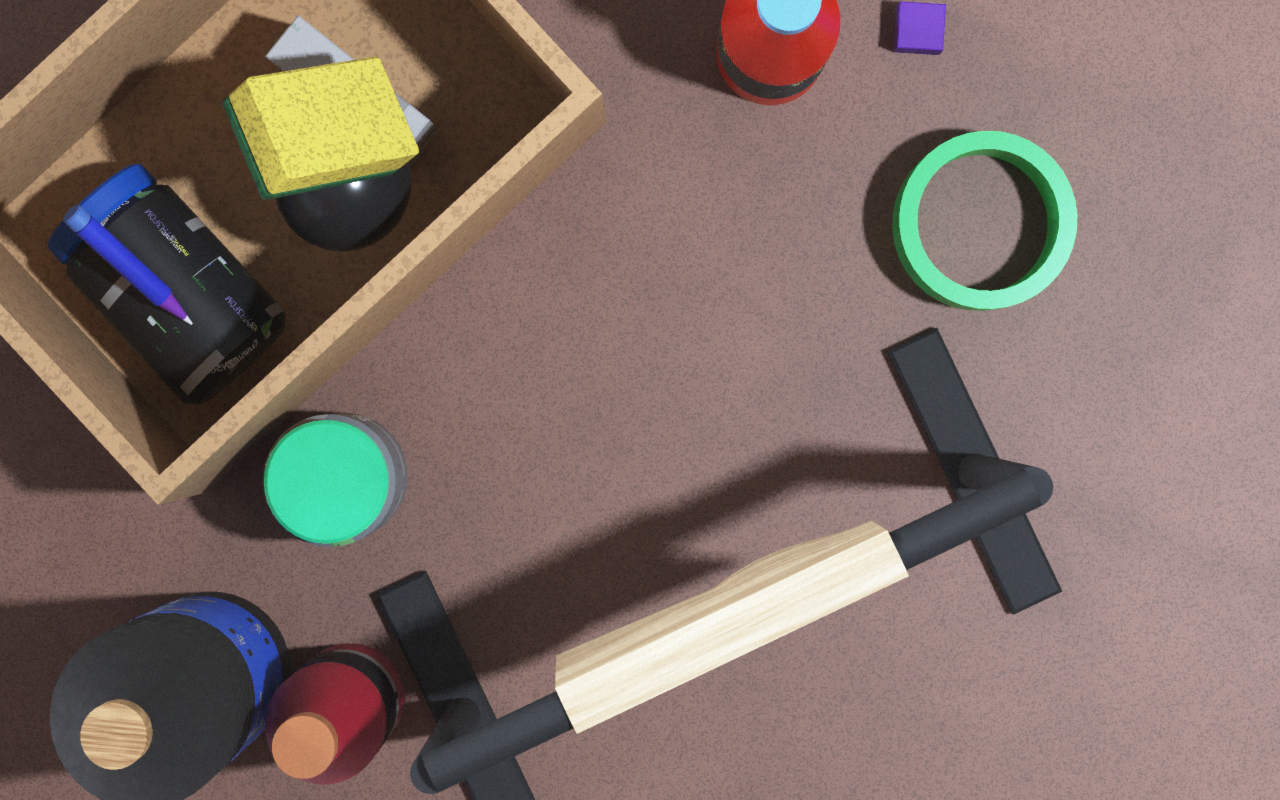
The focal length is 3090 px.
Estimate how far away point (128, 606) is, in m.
1.702
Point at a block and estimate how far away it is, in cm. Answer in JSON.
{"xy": [919, 28], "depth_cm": 167.4}
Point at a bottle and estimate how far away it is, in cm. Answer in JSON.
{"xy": [167, 697], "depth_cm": 143.0}
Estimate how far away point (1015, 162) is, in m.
1.686
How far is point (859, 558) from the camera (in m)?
1.428
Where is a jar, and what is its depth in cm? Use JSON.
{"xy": [334, 478], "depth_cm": 159.3}
